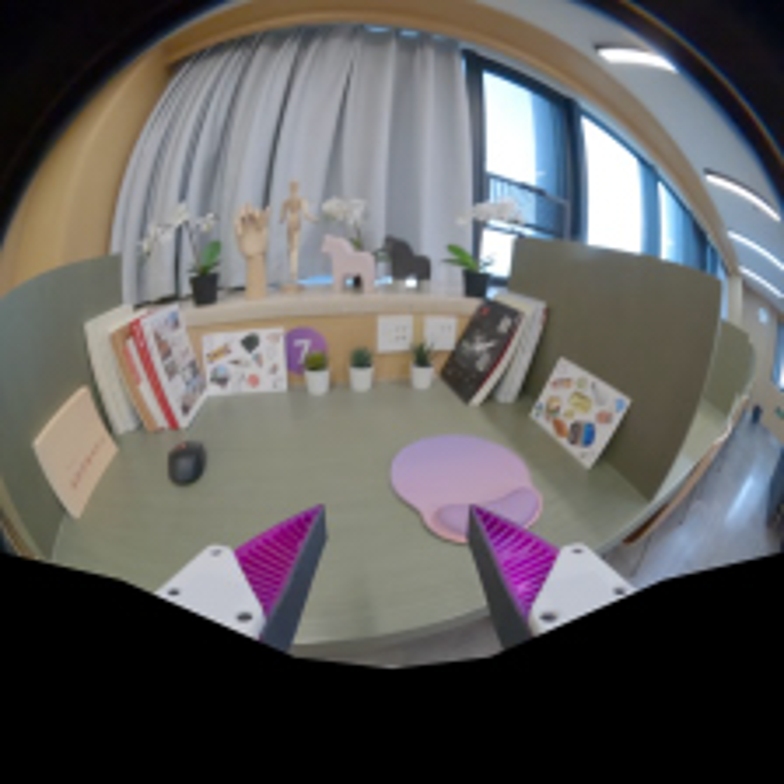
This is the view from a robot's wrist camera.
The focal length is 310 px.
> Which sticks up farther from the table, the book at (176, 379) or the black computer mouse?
The book
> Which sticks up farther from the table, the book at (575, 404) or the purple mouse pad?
The book
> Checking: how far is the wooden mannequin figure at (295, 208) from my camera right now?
70.5 centimeters
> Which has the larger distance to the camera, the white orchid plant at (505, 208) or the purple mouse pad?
The white orchid plant
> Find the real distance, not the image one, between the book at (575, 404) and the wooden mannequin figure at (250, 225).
83.3 centimeters
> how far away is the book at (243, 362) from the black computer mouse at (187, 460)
32.6 centimeters
